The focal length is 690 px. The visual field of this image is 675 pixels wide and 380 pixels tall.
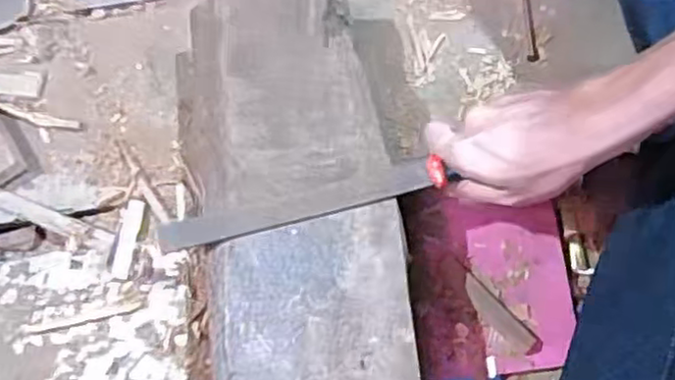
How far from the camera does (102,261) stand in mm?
612

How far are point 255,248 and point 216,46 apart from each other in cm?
16.6

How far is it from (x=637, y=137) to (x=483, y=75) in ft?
0.774

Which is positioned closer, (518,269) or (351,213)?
(351,213)

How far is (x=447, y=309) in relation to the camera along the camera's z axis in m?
0.552

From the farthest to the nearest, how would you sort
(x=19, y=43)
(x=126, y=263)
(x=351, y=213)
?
1. (x=19, y=43)
2. (x=126, y=263)
3. (x=351, y=213)

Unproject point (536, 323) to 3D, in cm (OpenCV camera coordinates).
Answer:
(16.1, 10.8, 53.7)

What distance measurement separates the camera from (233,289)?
1.623 ft

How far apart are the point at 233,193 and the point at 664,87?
303mm

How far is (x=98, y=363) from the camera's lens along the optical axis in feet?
1.929

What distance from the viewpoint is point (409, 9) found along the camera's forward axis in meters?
0.625

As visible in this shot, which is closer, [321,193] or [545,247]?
[321,193]

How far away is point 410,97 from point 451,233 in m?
0.125

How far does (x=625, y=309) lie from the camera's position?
0.422m

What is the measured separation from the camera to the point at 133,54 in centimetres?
65.5

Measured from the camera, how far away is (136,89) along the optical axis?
64.7 cm

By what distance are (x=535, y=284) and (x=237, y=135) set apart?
265 mm

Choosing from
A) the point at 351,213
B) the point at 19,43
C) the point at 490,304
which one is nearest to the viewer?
the point at 351,213

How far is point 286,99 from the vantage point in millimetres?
527

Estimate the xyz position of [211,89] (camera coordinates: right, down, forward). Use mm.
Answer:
(-95, -77, 551)

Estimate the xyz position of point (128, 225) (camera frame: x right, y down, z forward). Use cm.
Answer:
(-17.3, 3.0, 61.1)

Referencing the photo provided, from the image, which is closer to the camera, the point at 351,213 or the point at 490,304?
the point at 351,213

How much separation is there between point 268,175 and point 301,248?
6.2 cm
